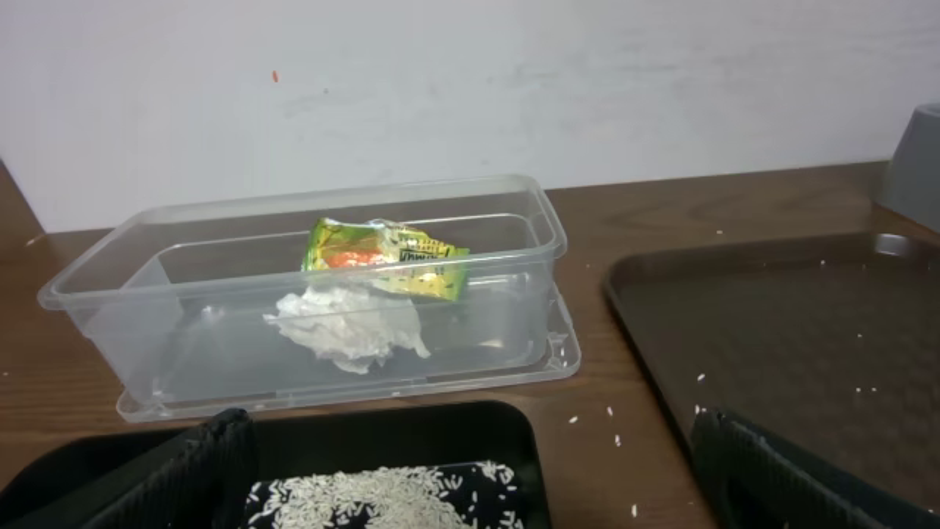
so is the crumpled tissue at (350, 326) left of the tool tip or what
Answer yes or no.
yes

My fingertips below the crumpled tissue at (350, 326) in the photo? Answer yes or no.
Yes.

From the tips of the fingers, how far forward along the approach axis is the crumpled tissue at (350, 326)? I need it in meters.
Around 0.180 meters forward.

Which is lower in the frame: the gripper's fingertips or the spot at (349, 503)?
In the frame, the spot at (349, 503) appears lower than the gripper's fingertips.

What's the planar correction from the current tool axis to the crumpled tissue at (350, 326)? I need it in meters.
Shift 0.077 meters left and 0.094 meters down.

